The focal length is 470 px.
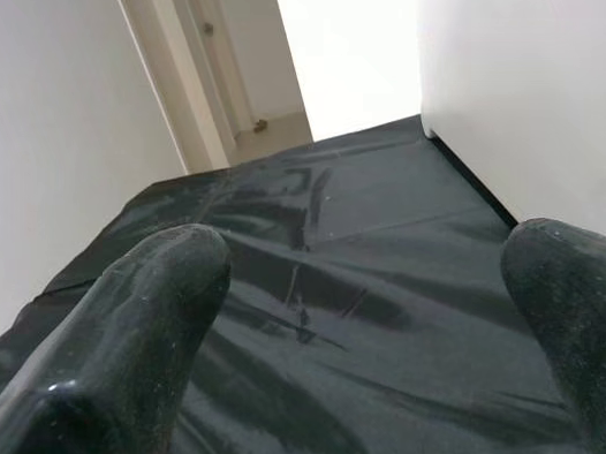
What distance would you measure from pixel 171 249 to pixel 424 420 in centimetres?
21.6

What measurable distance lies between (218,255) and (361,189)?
1.517 feet

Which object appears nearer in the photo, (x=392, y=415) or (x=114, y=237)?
(x=392, y=415)

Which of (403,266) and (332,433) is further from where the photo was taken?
(403,266)

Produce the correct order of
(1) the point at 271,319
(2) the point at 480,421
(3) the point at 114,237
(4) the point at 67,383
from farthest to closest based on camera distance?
(3) the point at 114,237
(1) the point at 271,319
(2) the point at 480,421
(4) the point at 67,383

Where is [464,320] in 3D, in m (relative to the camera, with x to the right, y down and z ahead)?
(0.107, 0.062, 0.303)

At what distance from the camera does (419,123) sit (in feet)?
2.281

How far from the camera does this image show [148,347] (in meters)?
0.067

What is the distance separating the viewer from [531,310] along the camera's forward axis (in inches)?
3.52

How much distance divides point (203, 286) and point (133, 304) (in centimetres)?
1.9

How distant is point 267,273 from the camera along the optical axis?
425 mm

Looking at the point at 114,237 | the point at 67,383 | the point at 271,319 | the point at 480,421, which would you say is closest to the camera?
the point at 67,383

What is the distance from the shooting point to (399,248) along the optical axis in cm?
40.6

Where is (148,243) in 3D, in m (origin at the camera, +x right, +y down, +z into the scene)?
(-0.027, 0.003, 0.084)

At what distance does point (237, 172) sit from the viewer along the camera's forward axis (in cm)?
73.4

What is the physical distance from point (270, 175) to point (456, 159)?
26.7 centimetres

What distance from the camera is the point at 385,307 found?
33.9 centimetres

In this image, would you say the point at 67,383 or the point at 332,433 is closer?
the point at 67,383

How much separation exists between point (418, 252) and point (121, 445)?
1.143ft

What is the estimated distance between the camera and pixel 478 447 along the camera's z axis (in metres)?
0.229

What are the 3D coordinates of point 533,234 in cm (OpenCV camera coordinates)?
(4.5, 0.1, 8.7)

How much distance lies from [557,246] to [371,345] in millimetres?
241

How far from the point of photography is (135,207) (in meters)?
0.707
